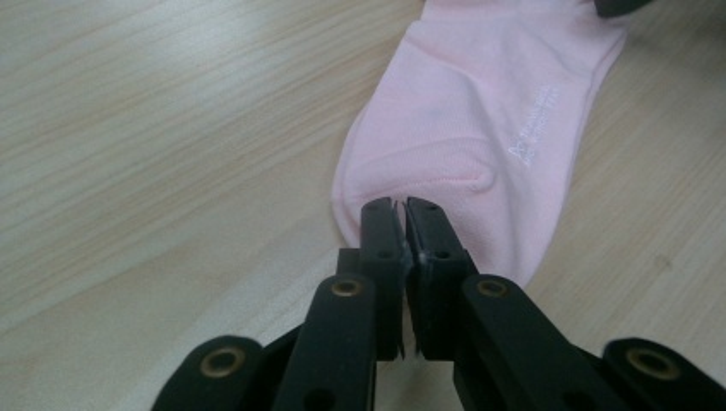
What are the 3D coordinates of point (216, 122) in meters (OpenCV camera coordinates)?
(-0.056, -0.032, 0.141)

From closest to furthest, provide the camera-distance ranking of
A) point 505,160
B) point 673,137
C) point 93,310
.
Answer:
point 93,310 → point 505,160 → point 673,137

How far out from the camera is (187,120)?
0.460 feet

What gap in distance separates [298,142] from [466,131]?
62mm

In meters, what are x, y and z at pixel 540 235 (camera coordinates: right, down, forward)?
(0.055, 0.009, 0.116)

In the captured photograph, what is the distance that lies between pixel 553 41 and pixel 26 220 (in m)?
0.22

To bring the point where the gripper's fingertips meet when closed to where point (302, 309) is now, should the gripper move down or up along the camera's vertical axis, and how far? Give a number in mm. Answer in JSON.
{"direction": "down", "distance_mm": 24}

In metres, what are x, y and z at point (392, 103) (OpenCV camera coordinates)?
(0.012, -0.040, 0.145)

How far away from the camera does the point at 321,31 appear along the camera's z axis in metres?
0.17

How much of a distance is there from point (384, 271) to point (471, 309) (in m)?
0.02

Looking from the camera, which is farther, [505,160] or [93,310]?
[505,160]

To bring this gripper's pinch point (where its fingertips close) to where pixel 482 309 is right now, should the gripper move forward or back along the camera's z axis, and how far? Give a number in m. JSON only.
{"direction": "back", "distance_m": 0.048}

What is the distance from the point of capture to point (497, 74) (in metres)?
0.16

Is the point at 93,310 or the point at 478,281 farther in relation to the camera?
the point at 93,310

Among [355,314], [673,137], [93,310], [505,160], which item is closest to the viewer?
[355,314]

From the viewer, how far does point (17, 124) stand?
5.25 inches

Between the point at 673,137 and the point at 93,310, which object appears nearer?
the point at 93,310

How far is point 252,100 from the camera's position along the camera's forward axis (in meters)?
0.15

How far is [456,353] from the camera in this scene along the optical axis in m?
0.08

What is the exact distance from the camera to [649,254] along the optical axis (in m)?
0.13

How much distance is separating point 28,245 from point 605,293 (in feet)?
0.61

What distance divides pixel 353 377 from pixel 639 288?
0.12 m

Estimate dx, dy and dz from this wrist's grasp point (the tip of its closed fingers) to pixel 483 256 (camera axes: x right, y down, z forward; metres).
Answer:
(0.025, 0.007, -0.007)

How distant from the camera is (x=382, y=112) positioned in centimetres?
14.1

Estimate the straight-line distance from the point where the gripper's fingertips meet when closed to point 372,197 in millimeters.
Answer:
12

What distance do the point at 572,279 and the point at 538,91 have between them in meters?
0.08

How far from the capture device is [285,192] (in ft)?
0.43
